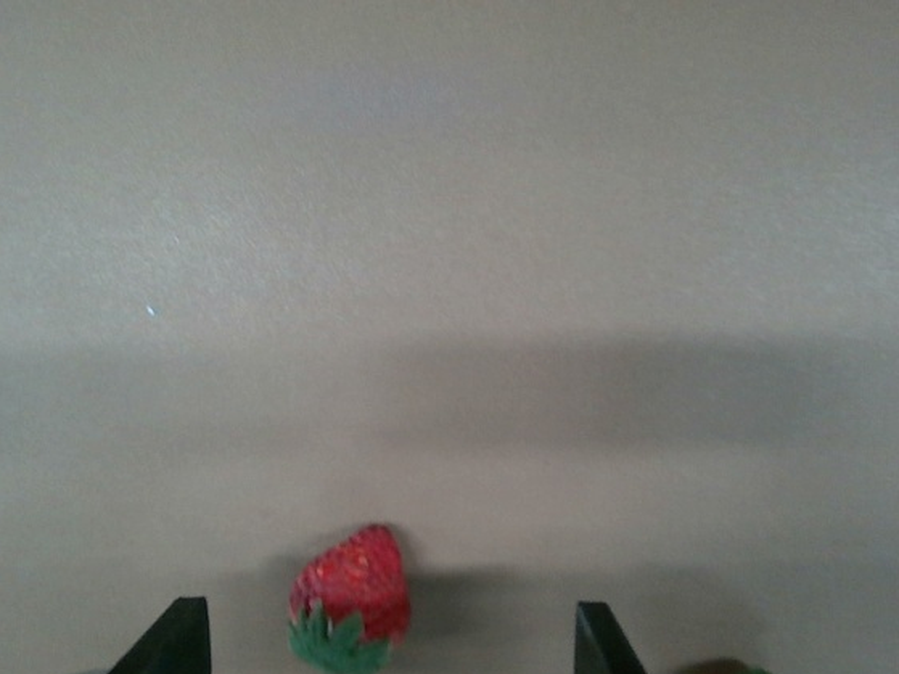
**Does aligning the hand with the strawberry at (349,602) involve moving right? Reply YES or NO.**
NO.

